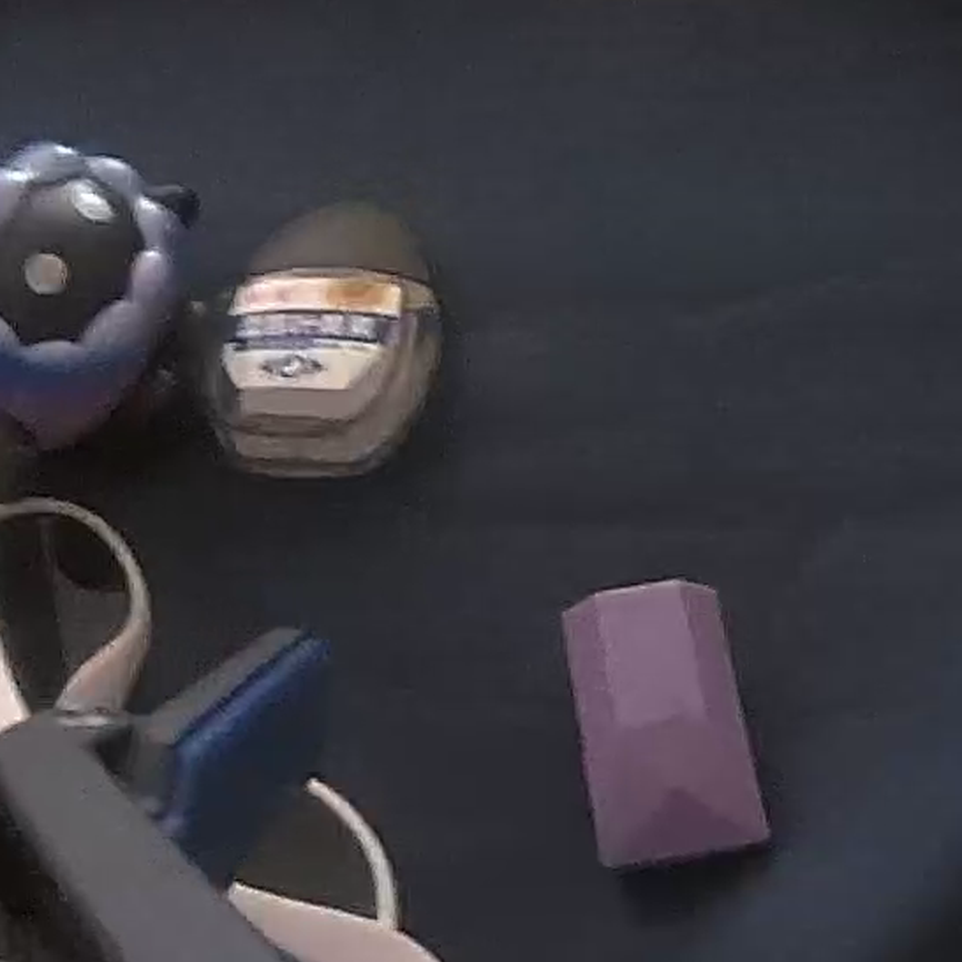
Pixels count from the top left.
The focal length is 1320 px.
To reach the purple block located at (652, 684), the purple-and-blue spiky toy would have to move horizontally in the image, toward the right.
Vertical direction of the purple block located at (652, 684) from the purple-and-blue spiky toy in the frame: down
